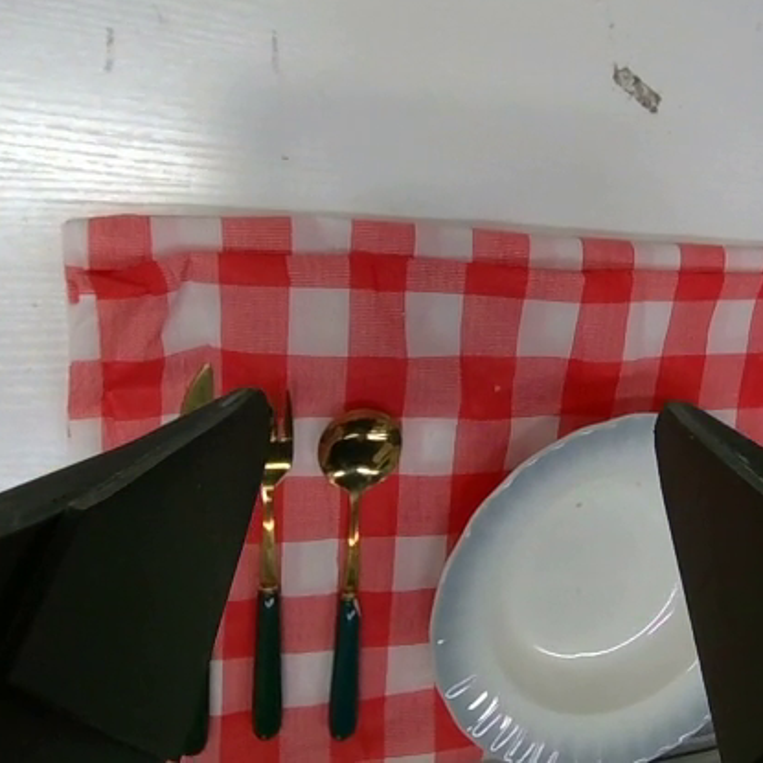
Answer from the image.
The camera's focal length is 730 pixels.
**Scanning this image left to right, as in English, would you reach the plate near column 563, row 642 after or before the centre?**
after

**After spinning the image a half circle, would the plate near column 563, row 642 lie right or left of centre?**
left

